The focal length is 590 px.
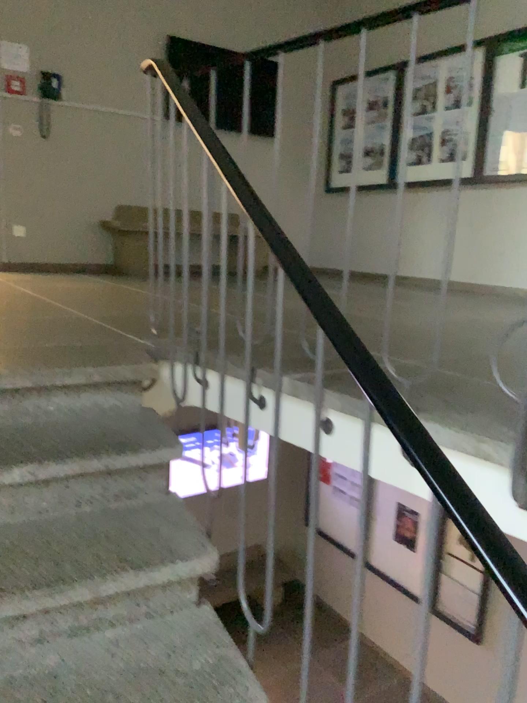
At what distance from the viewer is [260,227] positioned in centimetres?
105

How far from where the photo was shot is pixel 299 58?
63.5 inches

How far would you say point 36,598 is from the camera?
123 centimetres

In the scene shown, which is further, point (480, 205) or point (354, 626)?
point (480, 205)

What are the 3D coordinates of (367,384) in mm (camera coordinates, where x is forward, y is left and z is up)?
(804, -145, -56)

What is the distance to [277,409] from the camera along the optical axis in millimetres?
1276

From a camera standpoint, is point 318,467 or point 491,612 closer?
point 491,612

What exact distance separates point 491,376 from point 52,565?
133 centimetres

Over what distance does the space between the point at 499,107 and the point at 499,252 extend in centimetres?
112

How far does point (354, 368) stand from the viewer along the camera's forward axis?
850mm

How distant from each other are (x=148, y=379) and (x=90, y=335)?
505 millimetres

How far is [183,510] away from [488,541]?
1.04 meters

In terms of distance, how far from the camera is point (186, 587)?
143cm

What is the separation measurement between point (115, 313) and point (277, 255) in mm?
1968

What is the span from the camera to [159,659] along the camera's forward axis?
1.26m

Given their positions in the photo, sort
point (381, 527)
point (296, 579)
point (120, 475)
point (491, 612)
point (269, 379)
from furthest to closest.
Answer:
point (269, 379)
point (120, 475)
point (296, 579)
point (381, 527)
point (491, 612)

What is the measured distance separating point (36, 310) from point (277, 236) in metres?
1.94

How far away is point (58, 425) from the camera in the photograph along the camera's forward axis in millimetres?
1683

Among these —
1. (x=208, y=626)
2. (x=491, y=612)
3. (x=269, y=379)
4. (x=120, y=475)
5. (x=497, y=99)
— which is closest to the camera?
(x=491, y=612)

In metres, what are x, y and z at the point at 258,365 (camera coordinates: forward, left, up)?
(2.08, 0.02, -0.08)

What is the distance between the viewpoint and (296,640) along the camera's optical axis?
1.15 meters

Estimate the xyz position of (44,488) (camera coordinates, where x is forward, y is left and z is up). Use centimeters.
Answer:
(152, 57, -38)
